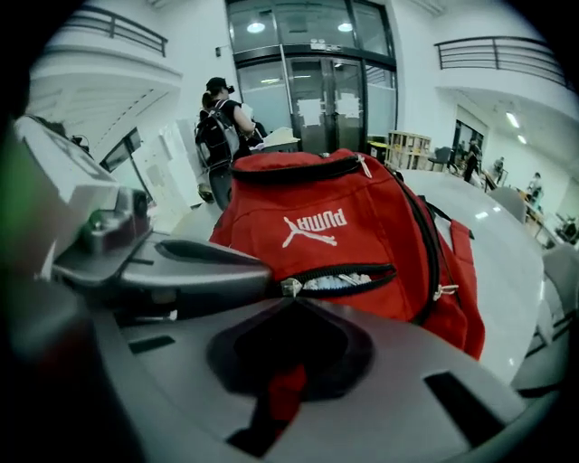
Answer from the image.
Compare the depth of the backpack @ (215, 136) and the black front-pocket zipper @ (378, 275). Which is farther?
backpack

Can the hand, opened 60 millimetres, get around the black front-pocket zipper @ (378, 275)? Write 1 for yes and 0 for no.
1

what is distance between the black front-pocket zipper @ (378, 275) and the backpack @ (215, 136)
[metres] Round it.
1.21

